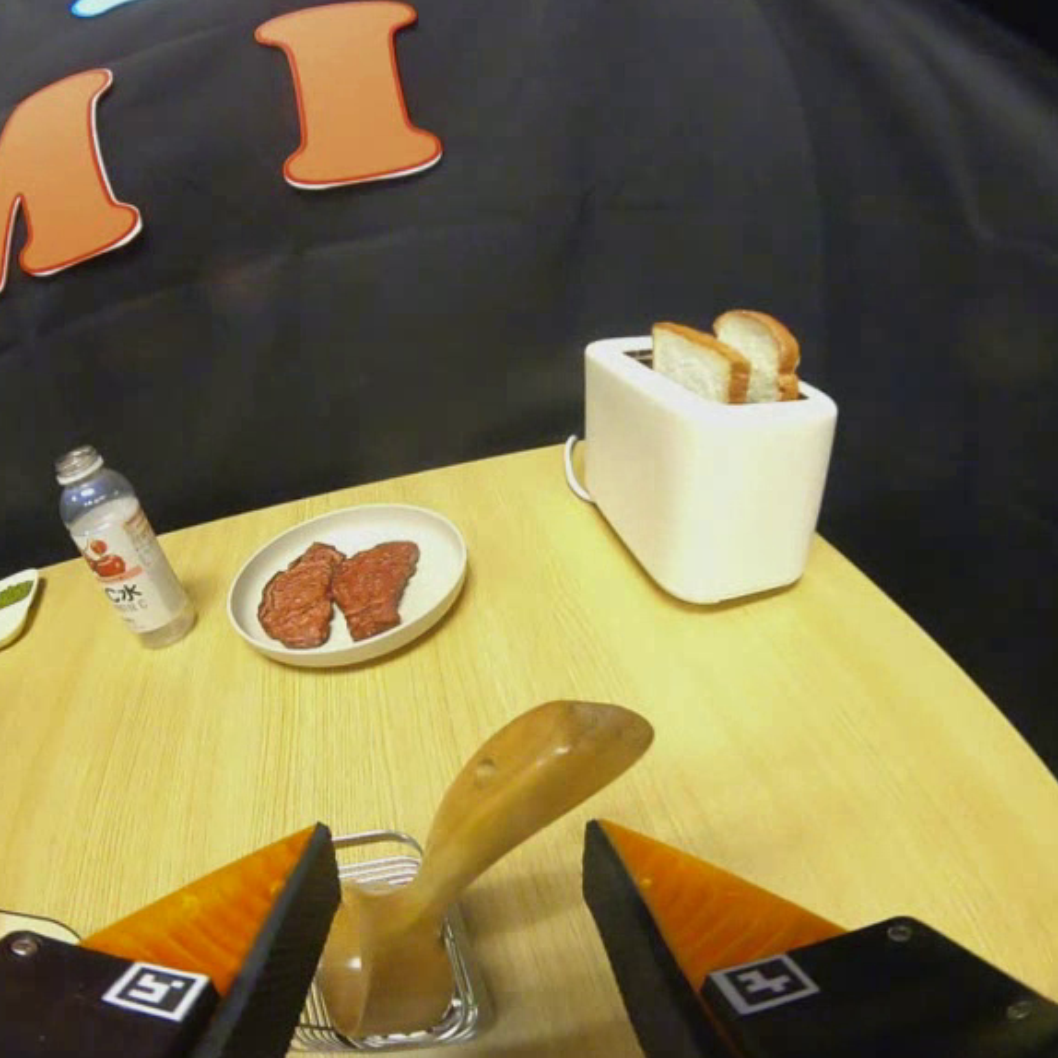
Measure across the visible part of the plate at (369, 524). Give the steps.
Physical size ~ 19.6 cm
Edges: (232, 625), (465, 548)
Size in the image = sqrt((465 - 232)**2 + (625 - 548)**2) = 245 px
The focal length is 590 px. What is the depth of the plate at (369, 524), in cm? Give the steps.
Distance from the camera = focal length * physical size / size in the image = 590 * 19.6 / 245 = 47.2 cm
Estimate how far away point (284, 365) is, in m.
0.566
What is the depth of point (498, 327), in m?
0.568
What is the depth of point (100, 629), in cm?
49.5
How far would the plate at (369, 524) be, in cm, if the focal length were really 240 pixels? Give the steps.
Distance from the camera = focal length * physical size / size in the image = 240 * 19.6 / 245 = 19.2 cm
